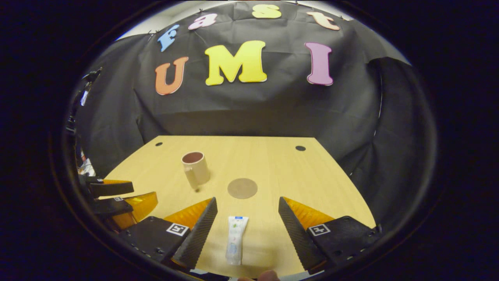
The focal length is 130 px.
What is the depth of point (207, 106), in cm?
68.8
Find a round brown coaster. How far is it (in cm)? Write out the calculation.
Position in the image: (242, 187)
Edges: (227, 188), (257, 188)
Apparent size = 257 - 227 = 30 px
Actual size ≈ 8.8 cm
Distance = focal length × actual size / apparent size = 130 × 8.8 / 30 = 38.1 cm
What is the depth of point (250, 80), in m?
0.608
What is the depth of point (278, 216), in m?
0.256
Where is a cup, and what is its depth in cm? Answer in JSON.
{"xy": [195, 167], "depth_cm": 32.6}
